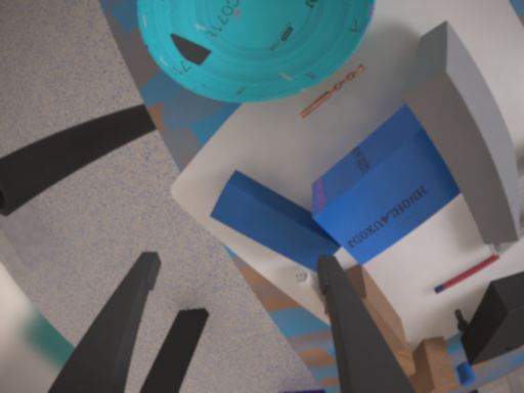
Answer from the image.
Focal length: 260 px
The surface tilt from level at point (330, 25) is 31°.
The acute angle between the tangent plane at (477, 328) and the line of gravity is 0°.
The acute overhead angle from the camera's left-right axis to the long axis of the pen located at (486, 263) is 36°.
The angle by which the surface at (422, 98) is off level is 39°.
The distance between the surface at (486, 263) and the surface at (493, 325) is 8.1 centimeters.
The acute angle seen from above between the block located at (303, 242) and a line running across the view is 28°.
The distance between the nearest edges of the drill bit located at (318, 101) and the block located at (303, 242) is 5.6 centimeters.
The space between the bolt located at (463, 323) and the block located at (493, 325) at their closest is 0.9 centimeters.
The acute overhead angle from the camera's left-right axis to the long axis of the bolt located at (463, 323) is 48°.
